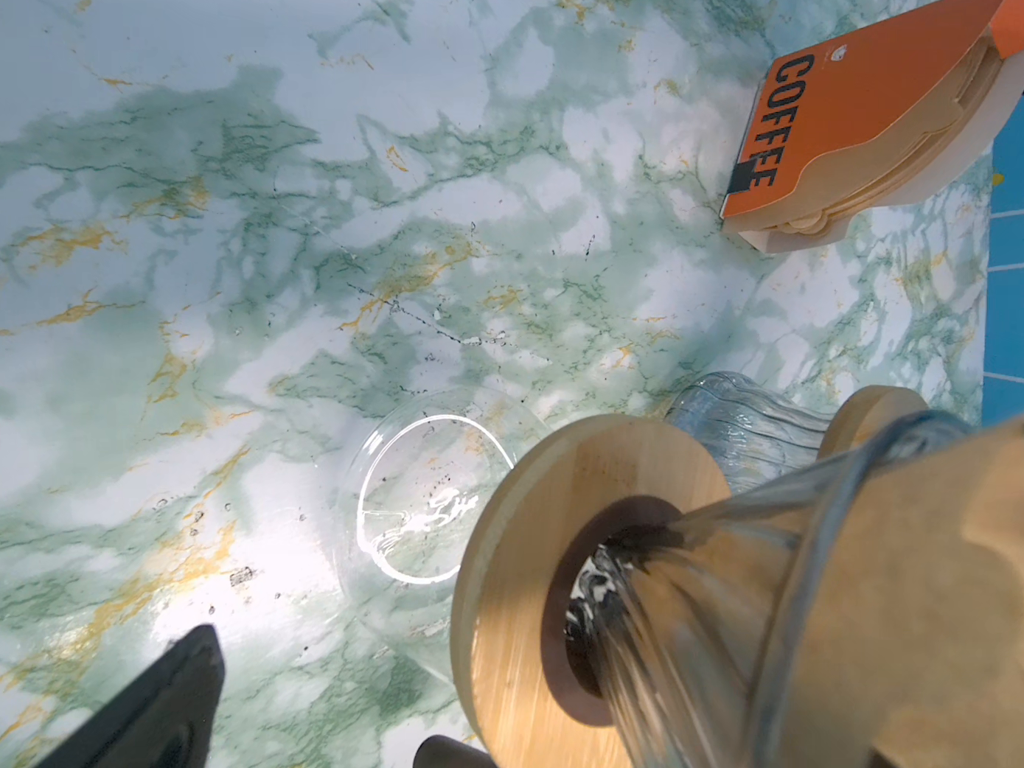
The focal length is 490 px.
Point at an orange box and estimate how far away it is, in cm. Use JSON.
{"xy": [879, 110], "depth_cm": 26.4}
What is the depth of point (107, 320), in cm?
18.0
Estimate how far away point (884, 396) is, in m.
0.228
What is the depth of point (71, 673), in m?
0.182
